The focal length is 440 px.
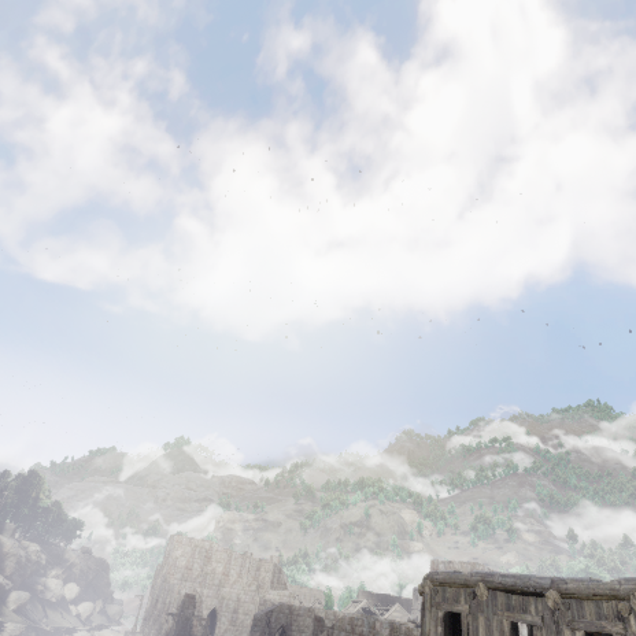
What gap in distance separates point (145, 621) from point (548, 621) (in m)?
75.3

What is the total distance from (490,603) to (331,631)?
82.3 feet

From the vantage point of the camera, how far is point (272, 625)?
51989mm

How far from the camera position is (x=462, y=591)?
1517cm

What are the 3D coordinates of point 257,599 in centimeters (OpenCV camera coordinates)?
(-971, 4173, 7044)

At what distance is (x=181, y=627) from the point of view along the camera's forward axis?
51809mm

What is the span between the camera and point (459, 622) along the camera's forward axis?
1635 cm

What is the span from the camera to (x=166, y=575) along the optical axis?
6606 centimetres

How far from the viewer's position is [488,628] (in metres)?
14.1

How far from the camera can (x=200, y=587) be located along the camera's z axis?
6733cm

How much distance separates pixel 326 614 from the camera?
55044mm

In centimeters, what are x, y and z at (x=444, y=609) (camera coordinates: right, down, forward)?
(396, 919, 1537)

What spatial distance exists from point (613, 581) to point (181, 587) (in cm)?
5851

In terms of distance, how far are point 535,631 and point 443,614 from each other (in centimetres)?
311

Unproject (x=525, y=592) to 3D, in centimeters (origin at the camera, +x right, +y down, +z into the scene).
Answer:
(578, 764, 1364)

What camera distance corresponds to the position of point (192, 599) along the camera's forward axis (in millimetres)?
53275
